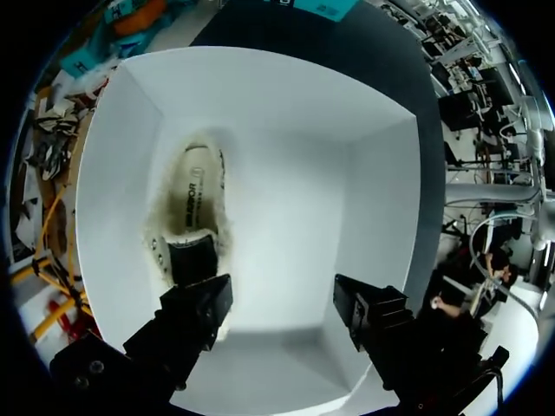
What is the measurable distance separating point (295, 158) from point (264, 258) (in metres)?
0.147

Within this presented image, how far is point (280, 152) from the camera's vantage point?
9.65 inches

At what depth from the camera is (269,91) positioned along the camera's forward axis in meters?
0.152

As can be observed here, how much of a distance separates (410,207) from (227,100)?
0.224 meters

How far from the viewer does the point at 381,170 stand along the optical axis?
19.7 centimetres

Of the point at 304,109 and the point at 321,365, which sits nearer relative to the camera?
the point at 304,109

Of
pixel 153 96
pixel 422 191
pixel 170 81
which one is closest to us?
pixel 170 81

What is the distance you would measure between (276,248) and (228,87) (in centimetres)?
20.9

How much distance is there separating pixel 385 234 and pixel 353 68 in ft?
1.135

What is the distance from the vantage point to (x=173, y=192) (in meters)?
0.182

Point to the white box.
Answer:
(381,217)

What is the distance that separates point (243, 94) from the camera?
0.516ft

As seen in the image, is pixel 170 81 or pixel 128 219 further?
pixel 128 219

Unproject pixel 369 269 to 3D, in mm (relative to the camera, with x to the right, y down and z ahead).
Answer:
(107, 69, 201)

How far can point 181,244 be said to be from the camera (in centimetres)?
14.4

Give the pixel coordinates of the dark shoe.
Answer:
(195, 208)

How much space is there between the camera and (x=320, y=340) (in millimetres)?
271

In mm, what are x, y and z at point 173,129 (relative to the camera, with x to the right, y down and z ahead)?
(-148, -114, 199)

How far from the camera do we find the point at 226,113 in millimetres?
201
